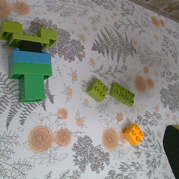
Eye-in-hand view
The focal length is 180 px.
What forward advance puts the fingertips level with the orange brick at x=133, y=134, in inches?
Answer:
7.9
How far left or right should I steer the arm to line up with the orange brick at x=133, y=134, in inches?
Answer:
right 4.8
